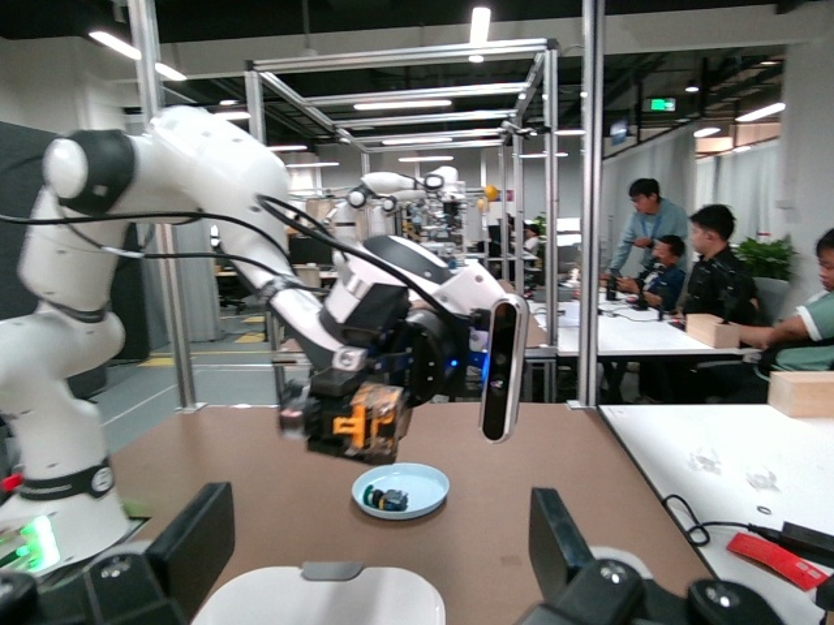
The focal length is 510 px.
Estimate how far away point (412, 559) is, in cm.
78.2
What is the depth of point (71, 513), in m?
0.77
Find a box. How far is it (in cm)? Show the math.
Position in the image: (800, 393)
Opposite edges: (800, 371), (800, 417)
Apparent size = 417 - 371 = 46 px
Real size ~ 12.0 cm
Depth = focal length * real size / apparent size = 510 * 12.0 / 46 = 133.0 cm
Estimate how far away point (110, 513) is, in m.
0.82
